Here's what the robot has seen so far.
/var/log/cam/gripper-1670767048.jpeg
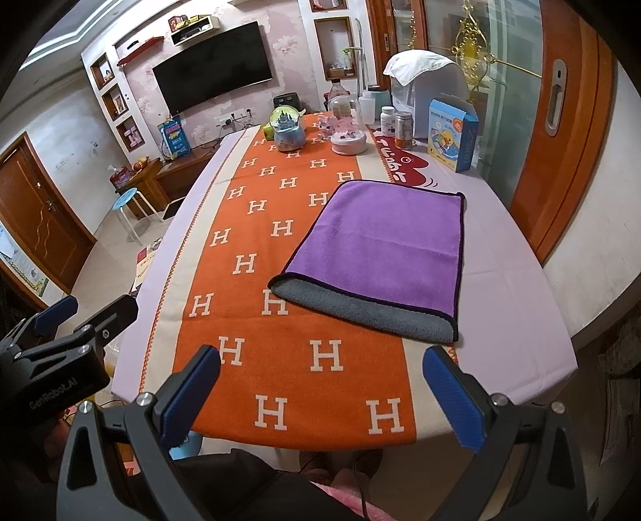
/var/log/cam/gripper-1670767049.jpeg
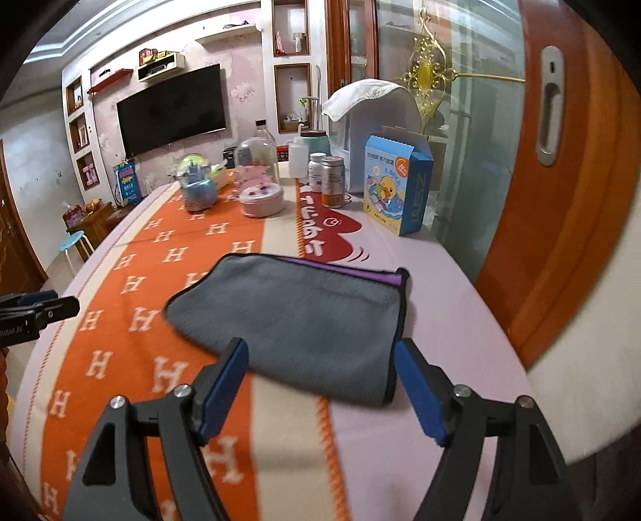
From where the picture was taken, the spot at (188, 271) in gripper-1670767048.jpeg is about nineteen inches away.
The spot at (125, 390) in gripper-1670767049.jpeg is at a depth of eight inches.
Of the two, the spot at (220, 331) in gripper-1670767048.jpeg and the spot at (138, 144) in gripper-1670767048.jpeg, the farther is the spot at (138, 144) in gripper-1670767048.jpeg.
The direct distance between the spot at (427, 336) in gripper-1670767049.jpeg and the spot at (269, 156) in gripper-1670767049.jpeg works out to eighteen inches.
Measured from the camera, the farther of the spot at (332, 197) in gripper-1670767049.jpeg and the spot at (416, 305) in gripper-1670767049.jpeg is the spot at (332, 197) in gripper-1670767049.jpeg.
